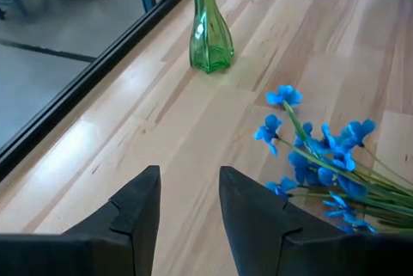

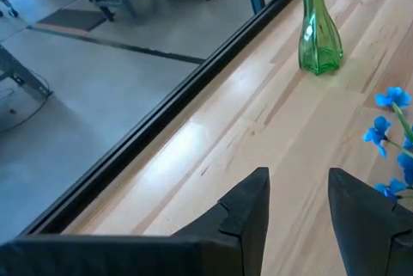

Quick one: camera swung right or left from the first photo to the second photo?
Left

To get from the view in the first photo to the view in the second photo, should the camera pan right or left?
Left

